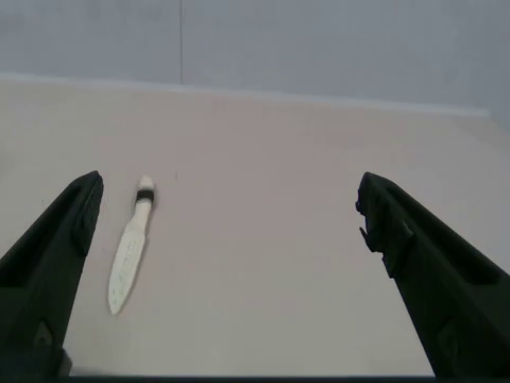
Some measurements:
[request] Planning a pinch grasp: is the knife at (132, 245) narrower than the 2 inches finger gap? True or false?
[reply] true
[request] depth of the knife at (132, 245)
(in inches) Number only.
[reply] 14.8
